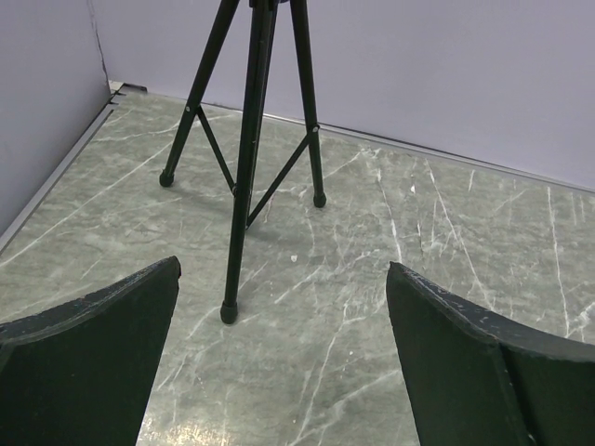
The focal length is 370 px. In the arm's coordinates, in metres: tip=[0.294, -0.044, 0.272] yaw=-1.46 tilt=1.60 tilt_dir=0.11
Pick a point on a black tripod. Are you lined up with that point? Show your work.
Black tripod: pixel (267, 32)
Where the gripper would land if it went straight down: (233, 420)
Error right in the picture ≈ -0.021 m, ignoring height (the point only appears right of the landing spot because of the viewpoint)
Error up in the picture ≈ 0.190 m
Picture right, in the arm's axes = (cos(yaw), sin(yaw)) = (cos(-1.46), sin(-1.46)) = (0.111, -0.994)
Picture up, in the arm's axes = (-sin(yaw), cos(yaw)) = (0.994, 0.111)
Move = error right × picture right + error up × picture up = -0.021 × (0.111, -0.994) + 0.190 × (0.994, 0.111) = (0.187, 0.042) m
New position = tip + move = (0.294, -0.044) + (0.187, 0.042) = (0.481, -0.002) m
Distance to move = √(0.187² + 0.042²) = 0.192 m
Lined up (within 0.02 m)? 0.192 ≥ 0.02, so no
